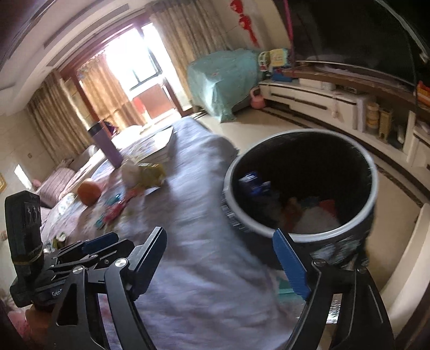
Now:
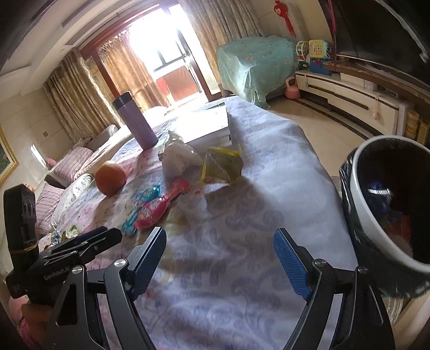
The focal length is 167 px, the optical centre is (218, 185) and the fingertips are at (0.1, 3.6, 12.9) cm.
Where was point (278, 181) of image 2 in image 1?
[183, 182]
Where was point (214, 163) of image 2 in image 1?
[148, 175]
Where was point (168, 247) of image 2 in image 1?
[120, 230]
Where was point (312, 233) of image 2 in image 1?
[192, 212]
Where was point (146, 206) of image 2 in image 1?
[110, 207]
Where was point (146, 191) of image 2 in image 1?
[112, 198]
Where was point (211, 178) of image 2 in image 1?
[148, 185]
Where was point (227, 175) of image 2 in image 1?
[157, 182]
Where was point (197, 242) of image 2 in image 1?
[135, 224]
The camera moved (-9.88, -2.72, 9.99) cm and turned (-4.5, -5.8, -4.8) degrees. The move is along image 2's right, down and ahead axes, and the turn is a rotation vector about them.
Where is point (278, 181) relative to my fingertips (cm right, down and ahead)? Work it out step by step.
Same point in image 1: (183, 182)
Lens distortion: small
With the camera's turn undone = (183, 182) rotated by (4.5, 5.8, 4.8) degrees = (201, 167)
Disparity in x = 201 − 278 = -77 px
Pixels from centre = 201 − 218 = -17 px
Depth = (focal length × move right − pixels from centre × move ahead) ÷ disparity = (167 × (-9.88) − (-17) × 9.99) ÷ (-77) = (-1649.96 − (-169.83)) ÷ (-77) = -1480.13 ÷ (-77) = 19.2 cm
Right of the camera ≈ 7.3 cm
Down from the camera ≈ -0.5 cm
From the fingertips = (right, down, depth) − fingertips = (7.3, -0.5, 19.2) − (0.1, 3.6, 12.9) = (7.2, -4.1, 6.3) cm
If I closed now, would that point be between the fingertips? no
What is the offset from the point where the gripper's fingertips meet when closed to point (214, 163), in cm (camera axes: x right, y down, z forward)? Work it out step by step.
Same point in image 1: (148, 175)
Lens distortion: too large to triangulate
Depth ≈ 18.8 cm
Right of the camera = (x − centre x) × depth ÷ focal length = (214 − 218) × 18.8 ÷ 167 = -0.5 cm
Down from the camera = (y − centre y) × depth ÷ focal length = (163 − 185) × 18.8 ÷ 167 = -2.5 cm
From the fingertips = (right, down, depth) − fingertips = (-0.5, -2.5, 18.8) − (0.1, 3.6, 12.9) = (-0.6, -6.1, 5.9) cm
If I closed now, would that point be between the fingertips? no
